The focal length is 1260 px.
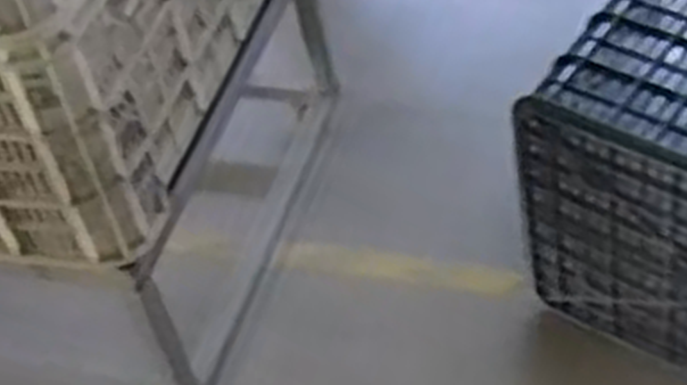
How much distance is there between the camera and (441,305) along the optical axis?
185.7 cm

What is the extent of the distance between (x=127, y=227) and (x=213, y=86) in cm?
24.1

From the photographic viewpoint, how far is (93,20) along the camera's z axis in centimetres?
126.6

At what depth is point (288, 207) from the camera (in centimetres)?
190.0

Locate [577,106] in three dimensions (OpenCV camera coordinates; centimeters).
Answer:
(28.0, -10.4, 149.1)

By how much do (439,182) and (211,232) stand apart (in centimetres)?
39.1

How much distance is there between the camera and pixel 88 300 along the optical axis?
6.510 ft

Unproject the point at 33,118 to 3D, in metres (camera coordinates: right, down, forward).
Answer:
(-0.299, -0.073, 1.272)

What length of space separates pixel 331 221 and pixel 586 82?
550mm

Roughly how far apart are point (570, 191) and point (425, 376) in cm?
44.1

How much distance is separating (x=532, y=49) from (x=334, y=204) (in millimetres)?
685

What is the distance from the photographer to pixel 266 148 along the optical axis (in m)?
2.052

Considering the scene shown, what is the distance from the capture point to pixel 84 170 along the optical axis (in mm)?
1338

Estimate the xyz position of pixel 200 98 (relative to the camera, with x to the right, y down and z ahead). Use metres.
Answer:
(-0.170, -0.113, 1.545)

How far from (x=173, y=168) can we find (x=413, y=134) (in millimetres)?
628

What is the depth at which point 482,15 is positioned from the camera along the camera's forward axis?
2454mm

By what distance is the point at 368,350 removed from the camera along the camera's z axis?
6.138 ft

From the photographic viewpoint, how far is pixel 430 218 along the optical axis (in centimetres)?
201.6
